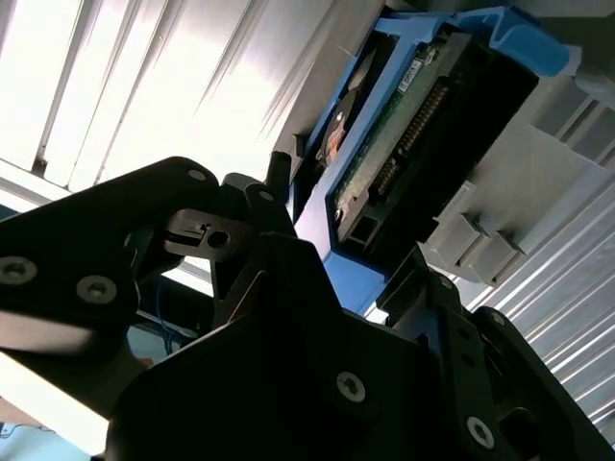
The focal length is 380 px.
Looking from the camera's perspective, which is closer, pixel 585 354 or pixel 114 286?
pixel 114 286

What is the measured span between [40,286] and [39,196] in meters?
0.259

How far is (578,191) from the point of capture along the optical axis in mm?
286

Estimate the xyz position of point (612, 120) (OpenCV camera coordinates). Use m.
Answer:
(0.195, -0.069, 0.240)

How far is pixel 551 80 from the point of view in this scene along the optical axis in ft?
0.777

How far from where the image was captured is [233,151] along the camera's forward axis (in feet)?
0.856

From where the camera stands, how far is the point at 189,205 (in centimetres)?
9.9

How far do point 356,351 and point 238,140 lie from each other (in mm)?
210

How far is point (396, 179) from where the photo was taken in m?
0.109

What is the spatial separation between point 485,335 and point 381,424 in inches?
2.34

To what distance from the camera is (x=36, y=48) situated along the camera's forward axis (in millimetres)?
224

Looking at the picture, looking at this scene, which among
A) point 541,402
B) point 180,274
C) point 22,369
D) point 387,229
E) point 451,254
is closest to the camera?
point 22,369

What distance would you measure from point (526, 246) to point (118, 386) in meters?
0.325

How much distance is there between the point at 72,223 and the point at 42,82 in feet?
0.709

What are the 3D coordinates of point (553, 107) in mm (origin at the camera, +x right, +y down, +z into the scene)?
(158, -78, 242)

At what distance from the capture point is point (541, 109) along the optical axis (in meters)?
0.245

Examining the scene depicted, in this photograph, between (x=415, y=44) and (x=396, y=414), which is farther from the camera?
(x=415, y=44)

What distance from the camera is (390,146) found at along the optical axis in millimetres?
111

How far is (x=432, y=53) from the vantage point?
109mm

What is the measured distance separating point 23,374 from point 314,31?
0.222 metres

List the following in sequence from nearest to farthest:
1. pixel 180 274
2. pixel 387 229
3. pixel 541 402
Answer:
pixel 541 402, pixel 387 229, pixel 180 274

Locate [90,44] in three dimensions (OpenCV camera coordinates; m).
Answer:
(-0.129, -0.110, 0.224)

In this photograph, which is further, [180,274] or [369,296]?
[180,274]
